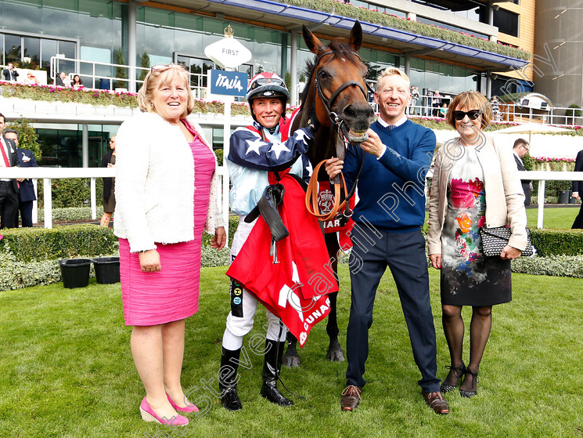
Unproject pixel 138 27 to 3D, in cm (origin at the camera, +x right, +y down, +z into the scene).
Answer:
(-607, -760, 1939)

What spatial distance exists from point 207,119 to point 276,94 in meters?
14.8

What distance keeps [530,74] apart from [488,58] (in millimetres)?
6585

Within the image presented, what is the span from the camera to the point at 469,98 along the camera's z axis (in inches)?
119

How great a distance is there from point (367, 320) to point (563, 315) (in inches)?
110

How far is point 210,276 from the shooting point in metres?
6.16

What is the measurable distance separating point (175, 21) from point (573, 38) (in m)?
19.6

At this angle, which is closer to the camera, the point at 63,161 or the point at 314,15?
the point at 63,161

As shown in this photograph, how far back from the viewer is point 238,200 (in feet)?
9.21

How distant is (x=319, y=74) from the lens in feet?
8.95

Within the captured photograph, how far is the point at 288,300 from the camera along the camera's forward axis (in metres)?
2.76

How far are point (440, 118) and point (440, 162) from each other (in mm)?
21634

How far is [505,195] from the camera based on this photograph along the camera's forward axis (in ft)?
9.93

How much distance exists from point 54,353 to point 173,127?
83.5 inches

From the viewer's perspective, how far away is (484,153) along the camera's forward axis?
9.85ft

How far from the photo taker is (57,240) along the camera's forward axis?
606 centimetres

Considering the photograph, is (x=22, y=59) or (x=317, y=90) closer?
(x=317, y=90)

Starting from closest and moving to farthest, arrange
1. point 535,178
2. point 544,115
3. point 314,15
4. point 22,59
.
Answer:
point 535,178 < point 22,59 < point 314,15 < point 544,115

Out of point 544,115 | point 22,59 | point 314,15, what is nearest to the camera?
point 22,59

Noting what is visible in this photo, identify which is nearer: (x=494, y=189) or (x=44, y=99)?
(x=494, y=189)

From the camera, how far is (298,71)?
2333cm

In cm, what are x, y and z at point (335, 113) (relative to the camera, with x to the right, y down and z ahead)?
(23, -56, 258)

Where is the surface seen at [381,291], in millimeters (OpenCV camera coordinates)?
(1066, 852, 5740)
